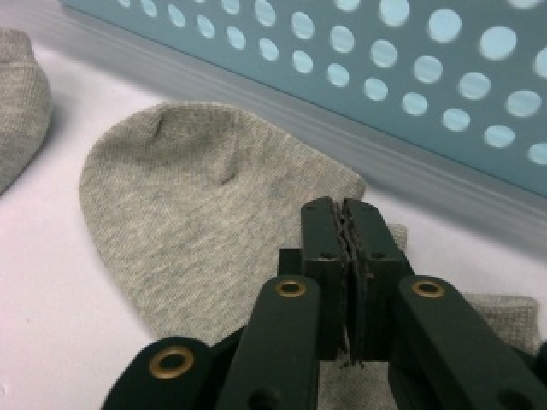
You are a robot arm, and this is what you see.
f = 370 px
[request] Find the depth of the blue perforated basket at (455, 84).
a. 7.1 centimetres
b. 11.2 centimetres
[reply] b.
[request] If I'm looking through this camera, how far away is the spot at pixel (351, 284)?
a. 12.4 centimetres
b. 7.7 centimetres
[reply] b.
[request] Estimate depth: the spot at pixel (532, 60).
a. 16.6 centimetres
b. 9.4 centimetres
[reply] b.
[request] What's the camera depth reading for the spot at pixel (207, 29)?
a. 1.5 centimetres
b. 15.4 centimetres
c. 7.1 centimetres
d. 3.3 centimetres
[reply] b.
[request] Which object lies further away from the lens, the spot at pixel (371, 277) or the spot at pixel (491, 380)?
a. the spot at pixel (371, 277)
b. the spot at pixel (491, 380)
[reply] a.
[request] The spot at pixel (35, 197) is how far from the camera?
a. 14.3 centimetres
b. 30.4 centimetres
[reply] a.
